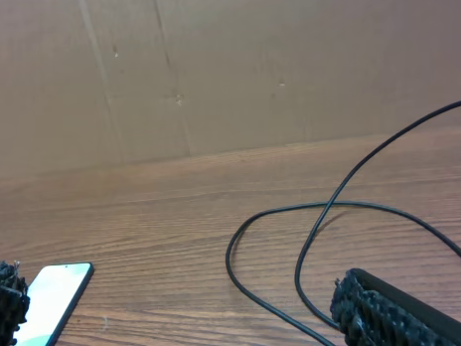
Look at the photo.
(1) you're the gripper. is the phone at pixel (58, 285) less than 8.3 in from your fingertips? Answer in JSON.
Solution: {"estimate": false}
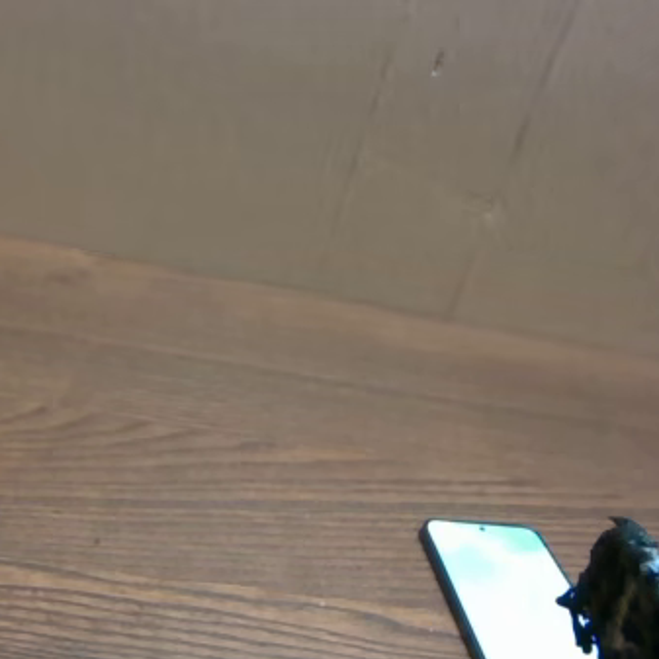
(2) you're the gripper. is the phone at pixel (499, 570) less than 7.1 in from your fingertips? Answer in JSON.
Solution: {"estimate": false}
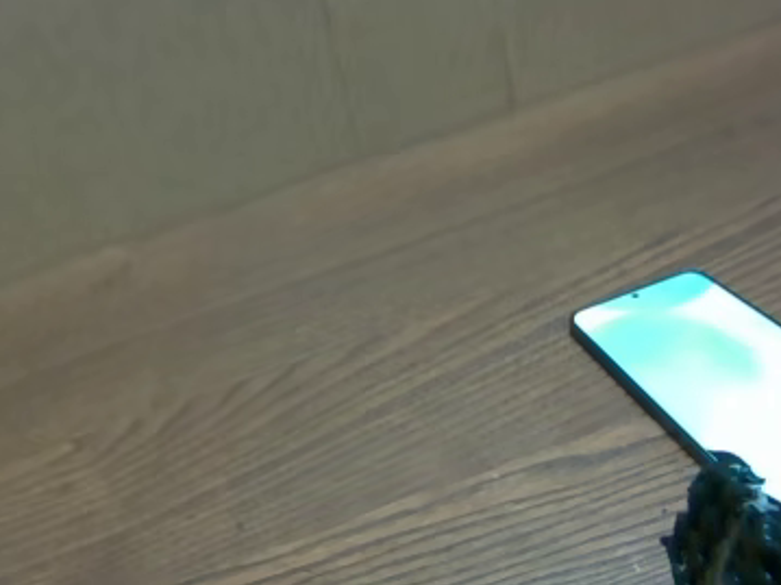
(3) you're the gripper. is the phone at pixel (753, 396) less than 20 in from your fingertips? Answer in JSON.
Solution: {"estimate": true}
